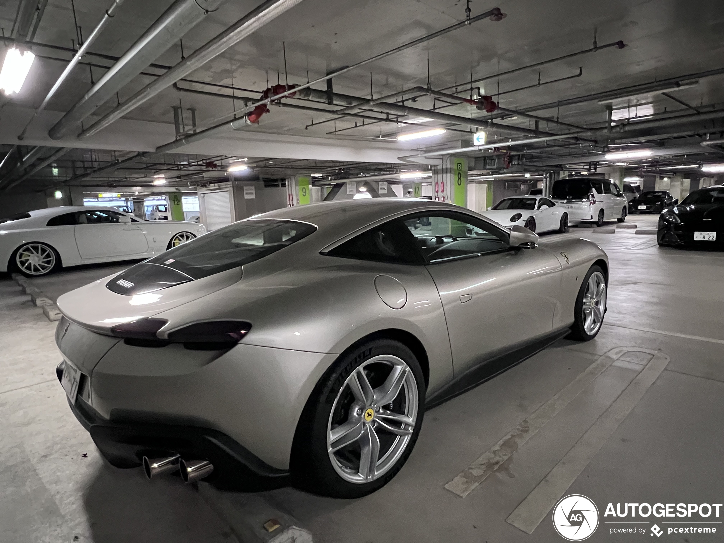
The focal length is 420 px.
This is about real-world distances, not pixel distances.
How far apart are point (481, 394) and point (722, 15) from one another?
6.24 m

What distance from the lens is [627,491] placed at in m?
1.84

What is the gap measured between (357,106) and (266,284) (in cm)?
658

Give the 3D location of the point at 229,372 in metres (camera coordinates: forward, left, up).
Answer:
(1.45, 0.46, -0.35)

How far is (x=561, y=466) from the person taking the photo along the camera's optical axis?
201cm

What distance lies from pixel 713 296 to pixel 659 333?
2.11 meters

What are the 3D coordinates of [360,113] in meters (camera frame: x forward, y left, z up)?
(10.09, 0.04, 3.84)

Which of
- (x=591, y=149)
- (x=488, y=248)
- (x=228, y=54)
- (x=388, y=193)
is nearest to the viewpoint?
(x=488, y=248)

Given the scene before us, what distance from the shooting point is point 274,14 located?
3.16 metres

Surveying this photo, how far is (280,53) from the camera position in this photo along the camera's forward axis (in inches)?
241

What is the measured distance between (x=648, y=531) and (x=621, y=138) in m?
13.5

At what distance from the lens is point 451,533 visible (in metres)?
1.65

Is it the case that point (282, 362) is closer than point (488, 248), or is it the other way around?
point (282, 362)

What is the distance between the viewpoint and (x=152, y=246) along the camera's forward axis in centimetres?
949

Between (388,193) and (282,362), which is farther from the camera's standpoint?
(388,193)

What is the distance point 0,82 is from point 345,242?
14.5ft

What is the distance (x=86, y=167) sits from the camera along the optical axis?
16969mm

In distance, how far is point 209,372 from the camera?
1446mm

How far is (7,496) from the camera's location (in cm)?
196

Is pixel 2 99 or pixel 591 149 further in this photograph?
pixel 591 149

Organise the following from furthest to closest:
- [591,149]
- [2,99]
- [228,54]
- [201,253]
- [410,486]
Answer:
[591,149] > [2,99] > [228,54] > [201,253] > [410,486]

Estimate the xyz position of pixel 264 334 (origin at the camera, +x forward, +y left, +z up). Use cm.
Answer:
(151, 35, -23)

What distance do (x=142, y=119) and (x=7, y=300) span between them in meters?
6.12
